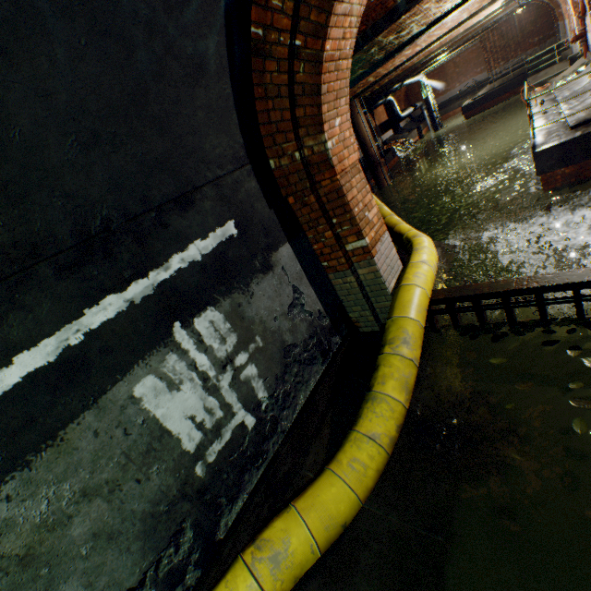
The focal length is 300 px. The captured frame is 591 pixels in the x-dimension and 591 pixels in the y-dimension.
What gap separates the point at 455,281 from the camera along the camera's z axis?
4945mm

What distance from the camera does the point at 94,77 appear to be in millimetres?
1807

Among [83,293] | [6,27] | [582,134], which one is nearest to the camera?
[6,27]

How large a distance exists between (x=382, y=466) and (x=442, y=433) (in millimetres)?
740

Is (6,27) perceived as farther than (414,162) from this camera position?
No

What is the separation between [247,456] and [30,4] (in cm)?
335

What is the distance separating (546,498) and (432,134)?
139ft

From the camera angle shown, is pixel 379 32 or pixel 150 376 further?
pixel 379 32

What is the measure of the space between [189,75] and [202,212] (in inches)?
41.5

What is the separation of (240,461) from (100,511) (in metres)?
1.12

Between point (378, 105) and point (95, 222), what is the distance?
3099cm

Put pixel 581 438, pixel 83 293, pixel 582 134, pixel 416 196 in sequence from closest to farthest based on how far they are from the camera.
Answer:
pixel 83 293
pixel 581 438
pixel 582 134
pixel 416 196

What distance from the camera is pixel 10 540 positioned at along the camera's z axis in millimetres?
1621

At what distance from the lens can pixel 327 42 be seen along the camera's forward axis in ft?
8.63

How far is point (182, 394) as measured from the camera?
2412mm

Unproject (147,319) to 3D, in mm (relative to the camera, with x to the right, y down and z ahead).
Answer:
(-1138, 188, 2270)

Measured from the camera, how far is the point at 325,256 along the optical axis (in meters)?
3.82

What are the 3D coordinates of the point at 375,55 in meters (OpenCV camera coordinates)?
(2.73, -8.19, 10.09)

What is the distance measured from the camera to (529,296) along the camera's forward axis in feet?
13.3

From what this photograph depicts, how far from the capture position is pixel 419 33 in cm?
965

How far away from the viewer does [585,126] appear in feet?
25.5

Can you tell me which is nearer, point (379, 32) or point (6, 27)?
point (6, 27)

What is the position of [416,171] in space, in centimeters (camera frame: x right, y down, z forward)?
(1260, -1289, 3067)
